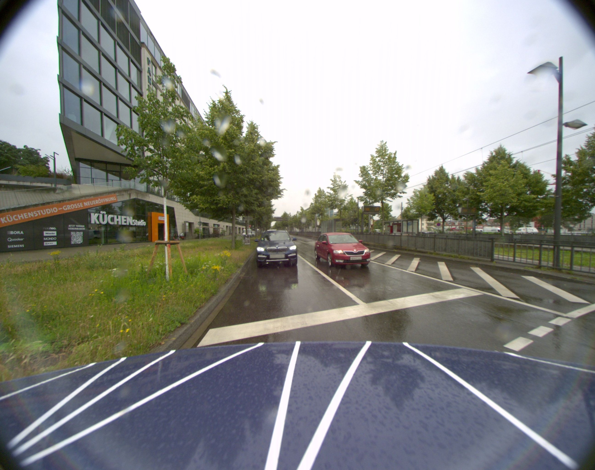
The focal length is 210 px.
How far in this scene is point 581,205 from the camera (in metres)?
21.6

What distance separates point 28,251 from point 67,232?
2.88m

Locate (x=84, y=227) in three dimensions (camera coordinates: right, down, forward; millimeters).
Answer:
(-18714, -852, 18215)

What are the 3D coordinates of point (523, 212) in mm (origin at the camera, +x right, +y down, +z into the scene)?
(29351, -3183, 27263)

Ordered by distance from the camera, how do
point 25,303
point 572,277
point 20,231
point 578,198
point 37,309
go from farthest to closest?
point 578,198, point 20,231, point 572,277, point 25,303, point 37,309

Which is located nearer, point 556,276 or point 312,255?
point 556,276

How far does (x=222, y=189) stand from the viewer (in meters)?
13.8

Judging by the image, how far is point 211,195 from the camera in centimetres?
1346

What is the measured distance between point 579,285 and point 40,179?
3360 centimetres

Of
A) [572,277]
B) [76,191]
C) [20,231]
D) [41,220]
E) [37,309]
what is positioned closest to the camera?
[37,309]

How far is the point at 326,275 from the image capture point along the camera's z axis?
8.85 metres

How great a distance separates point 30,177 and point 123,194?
630cm

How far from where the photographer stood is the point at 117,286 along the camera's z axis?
4.12 meters

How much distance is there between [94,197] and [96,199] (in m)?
0.33

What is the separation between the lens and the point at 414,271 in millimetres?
7988

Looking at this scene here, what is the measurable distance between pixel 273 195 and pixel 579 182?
31079 millimetres

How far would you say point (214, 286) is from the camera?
5.25 metres

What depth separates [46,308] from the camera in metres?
3.67

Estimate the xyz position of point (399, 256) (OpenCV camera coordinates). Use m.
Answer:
(6.17, 1.16, 12.80)

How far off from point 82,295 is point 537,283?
38.0 ft

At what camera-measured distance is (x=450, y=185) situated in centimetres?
3770

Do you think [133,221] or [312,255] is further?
[133,221]

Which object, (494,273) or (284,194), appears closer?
(494,273)
